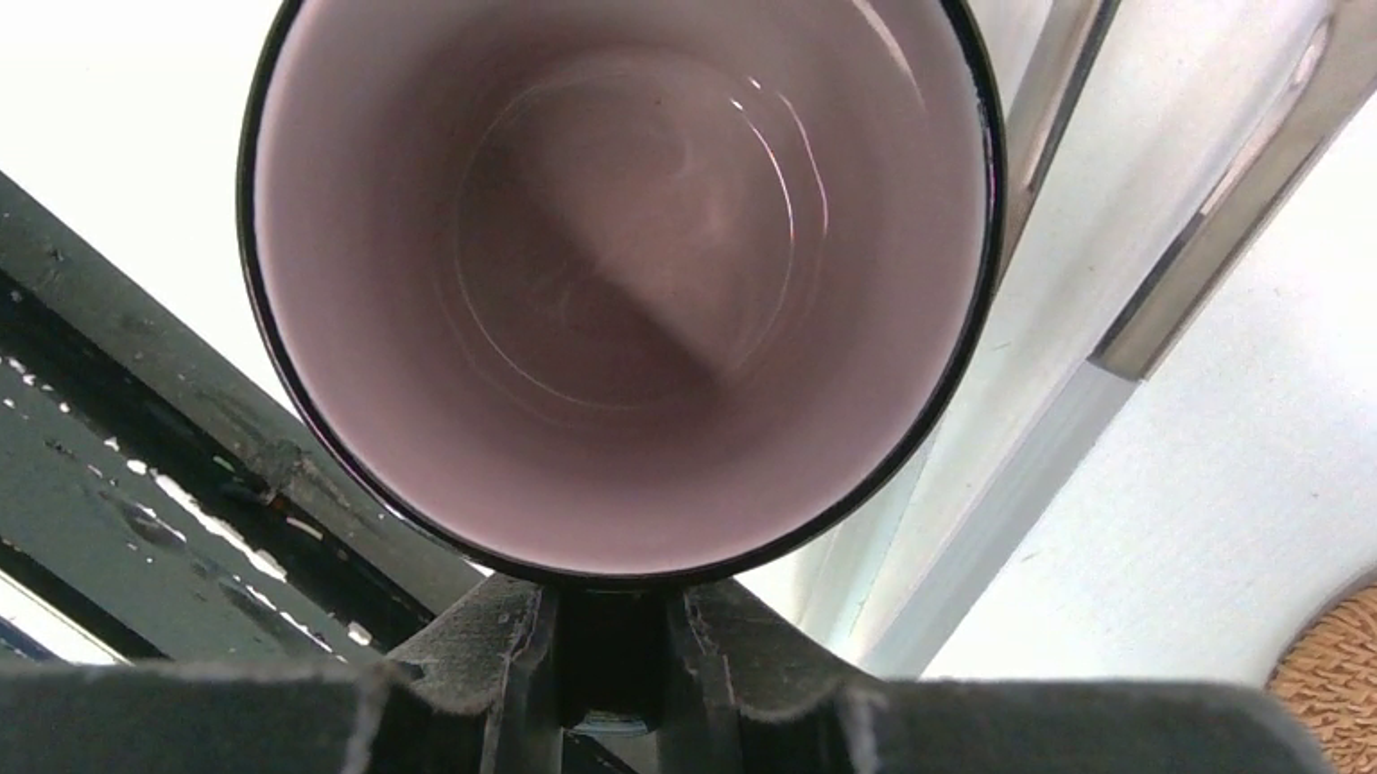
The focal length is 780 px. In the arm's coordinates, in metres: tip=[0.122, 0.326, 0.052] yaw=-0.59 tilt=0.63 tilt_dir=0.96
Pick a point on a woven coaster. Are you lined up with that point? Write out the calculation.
Woven coaster: at (1327, 670)
Where the gripper would land if lowered straight down: (614, 517)
Error right in the image ≈ 0.193 m
Error up in the image ≈ -0.061 m
Image right, in the arm's axes = (cos(yaw), sin(yaw)) = (cos(-0.59), sin(-0.59)) = (0.831, -0.556)
Image up, in the arm's axes = (-sin(yaw), cos(yaw)) = (0.556, 0.831)
Move = error right × image right + error up × image up = 0.193 × (0.831, -0.556) + (-0.061) × (0.556, 0.831) = (0.126, -0.158) m
Target = tip + move = (0.122, 0.326) + (0.126, -0.158) = (0.248, 0.168) m
Distance to move = √(0.126² + (-0.158)²) = 0.202 m
Lined up (within 0.02 m)? 0.202 ≥ 0.02, so no
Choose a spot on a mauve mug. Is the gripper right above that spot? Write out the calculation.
Mauve mug: at (619, 214)
Where the gripper would land if lowered straight down: (614, 517)
Error right in the image ≈ 0.000 m
Error up in the image ≈ 0.057 m
Image right, in the arm's axes = (cos(yaw), sin(yaw)) = (cos(-0.59), sin(-0.59)) = (0.831, -0.556)
Image up, in the arm's axes = (-sin(yaw), cos(yaw)) = (0.556, 0.831)
Move = error right × image right + error up × image up = 0.000 × (0.831, -0.556) + 0.057 × (0.556, 0.831) = (0.032, 0.047) m
Target = tip + move = (0.122, 0.326) + (0.032, 0.047) = (0.154, 0.373) m
Distance to move = √(0.032² + 0.047²) = 0.057 m
Lined up (within 0.02 m)? 0.057 ≥ 0.02, so no
